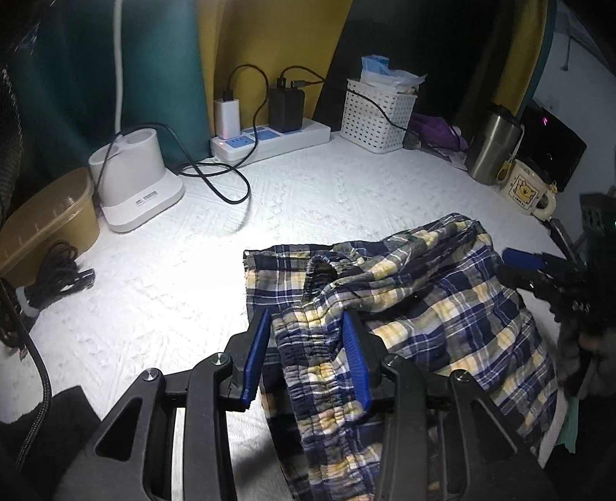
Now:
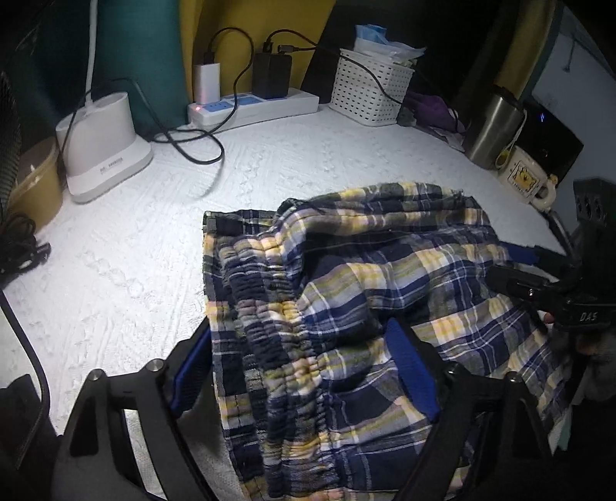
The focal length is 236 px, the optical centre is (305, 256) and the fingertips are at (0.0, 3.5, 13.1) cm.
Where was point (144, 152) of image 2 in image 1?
[176, 187]
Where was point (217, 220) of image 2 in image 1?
[255, 258]
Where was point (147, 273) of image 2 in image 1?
[196, 297]
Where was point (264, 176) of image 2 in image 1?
[288, 211]
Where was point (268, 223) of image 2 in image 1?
[298, 256]
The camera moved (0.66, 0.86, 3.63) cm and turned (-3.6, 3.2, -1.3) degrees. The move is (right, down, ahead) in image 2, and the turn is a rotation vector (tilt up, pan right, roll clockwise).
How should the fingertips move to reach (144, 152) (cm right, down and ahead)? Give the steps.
Match in image 1: (176, 187)
Lens distortion: too large to triangulate
Estimated depth ≈ 18.2 cm
Right of the camera ≈ -16.5 cm
Down from the camera ≈ -10.6 cm
From the fingertips = (right, down, depth) − fingertips = (-16.5, -10.6, 18.2) − (0.0, 3.5, 13.1) = (-16.5, -14.1, 5.1) cm
Between the fingers? no
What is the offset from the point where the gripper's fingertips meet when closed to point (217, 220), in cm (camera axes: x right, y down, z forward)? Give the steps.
Match in image 1: (255, 258)
Lens distortion: too large to triangulate
Estimated depth ≈ 12.9 cm
Right of the camera ≈ -5.1 cm
Down from the camera ≈ -2.1 cm
From the fingertips = (right, down, depth) − fingertips = (-5.1, -2.1, 12.9) − (0.0, 3.5, 13.1) = (-5.1, -5.6, -0.2) cm
Between the fingers? no
